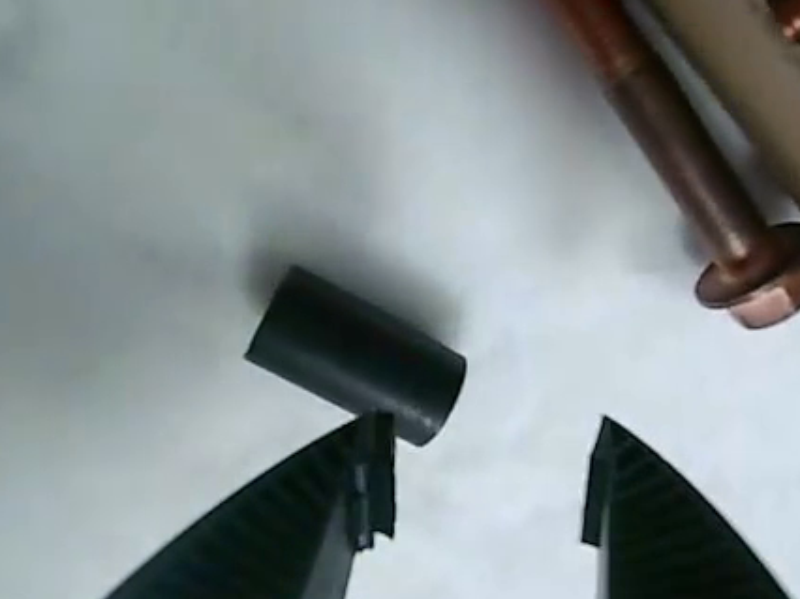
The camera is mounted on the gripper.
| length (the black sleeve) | 3.3 centimetres |
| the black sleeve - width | 1.7 centimetres |
